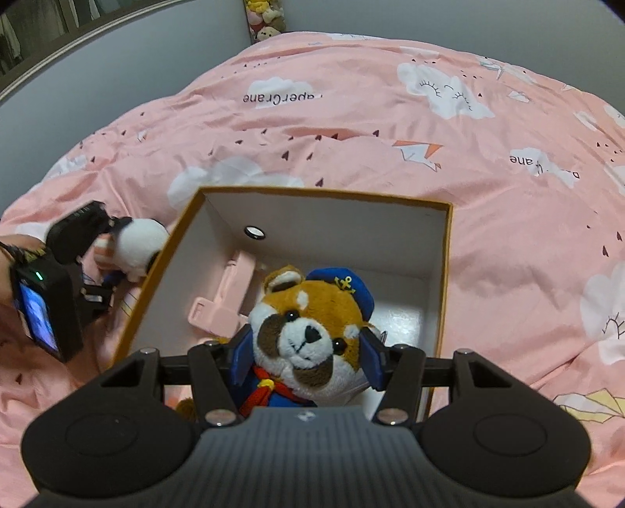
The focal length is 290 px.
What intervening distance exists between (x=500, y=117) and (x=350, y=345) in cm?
68.1

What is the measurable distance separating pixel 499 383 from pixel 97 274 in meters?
0.44

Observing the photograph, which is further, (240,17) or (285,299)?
(240,17)

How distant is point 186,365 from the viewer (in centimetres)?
8.6

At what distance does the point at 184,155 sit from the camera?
0.41m

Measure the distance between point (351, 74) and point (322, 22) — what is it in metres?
1.67

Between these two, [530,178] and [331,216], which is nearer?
[331,216]

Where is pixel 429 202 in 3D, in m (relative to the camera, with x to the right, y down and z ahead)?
(0.086, -0.043, 0.195)

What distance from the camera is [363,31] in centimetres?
153.7

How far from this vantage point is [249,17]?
5.207 feet

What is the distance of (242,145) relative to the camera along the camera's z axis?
410 mm

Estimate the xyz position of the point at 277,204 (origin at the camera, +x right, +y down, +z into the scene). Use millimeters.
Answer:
(-28, -51, 252)

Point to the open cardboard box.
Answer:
(441, 273)

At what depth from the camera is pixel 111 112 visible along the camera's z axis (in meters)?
1.17

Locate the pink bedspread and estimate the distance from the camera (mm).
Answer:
[390,129], 447 mm

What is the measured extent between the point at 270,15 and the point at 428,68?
1750 mm

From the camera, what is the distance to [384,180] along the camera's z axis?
341 millimetres

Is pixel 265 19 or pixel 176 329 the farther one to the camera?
pixel 265 19

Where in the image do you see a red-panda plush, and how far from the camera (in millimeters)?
[308, 332], 130 millimeters

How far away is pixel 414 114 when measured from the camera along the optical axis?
1.585 feet
